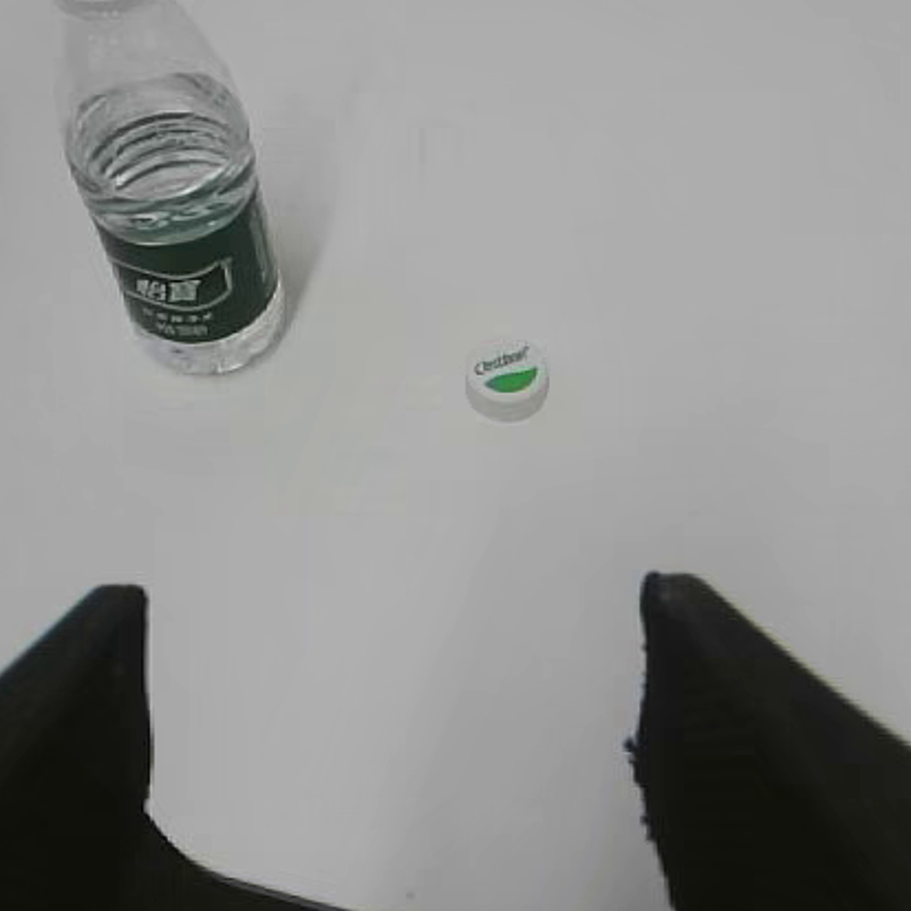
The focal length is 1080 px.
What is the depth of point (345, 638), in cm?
35.9
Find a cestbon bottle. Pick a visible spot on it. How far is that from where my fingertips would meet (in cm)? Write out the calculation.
Where the fingertips would meet: at (396, 667), depth ~ 12.1 cm
Cestbon bottle: at (162, 184), depth ~ 33.9 cm
Forward = object depth - fingertip depth = 33.9 - 12.1 = 21.8 cm
Right of the fingertips ~ -7.5 cm
Down from the fingertips ~ -10.5 cm
Total distance = sqrt(forward**2 + right**2 + down**2) = sqrt(21.8**2 + (-7.5)**2 + (-10.5)**2) = 25.3 cm
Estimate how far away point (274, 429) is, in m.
0.404
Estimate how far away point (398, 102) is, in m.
0.498
